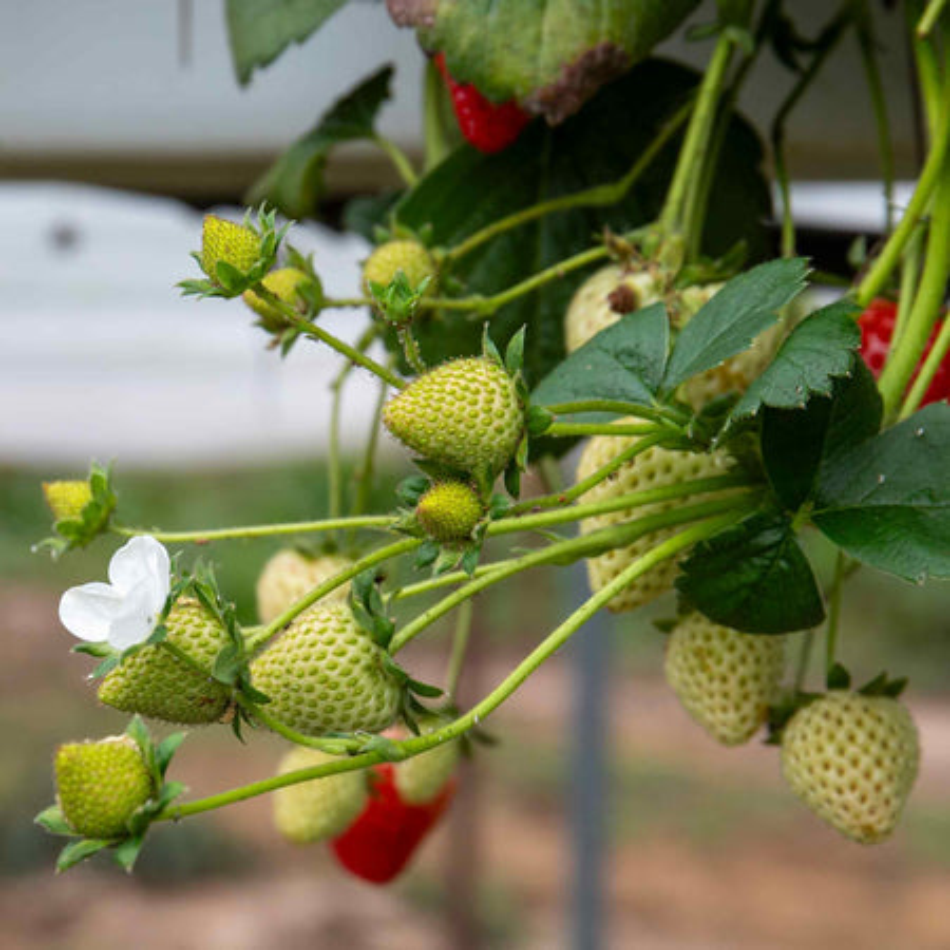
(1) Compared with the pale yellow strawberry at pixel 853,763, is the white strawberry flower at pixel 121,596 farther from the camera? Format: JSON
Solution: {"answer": false}
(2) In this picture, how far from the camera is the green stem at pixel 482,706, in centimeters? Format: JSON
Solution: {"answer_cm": 41.6}
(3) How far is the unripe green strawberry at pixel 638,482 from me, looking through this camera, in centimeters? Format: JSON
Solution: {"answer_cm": 48.7}
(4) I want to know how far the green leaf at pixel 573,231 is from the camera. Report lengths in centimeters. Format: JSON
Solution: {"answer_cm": 60.8}
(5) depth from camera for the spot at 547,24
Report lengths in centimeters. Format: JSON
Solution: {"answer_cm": 51.4}
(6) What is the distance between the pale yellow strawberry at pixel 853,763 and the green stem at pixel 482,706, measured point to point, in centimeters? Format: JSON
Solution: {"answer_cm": 11.7}
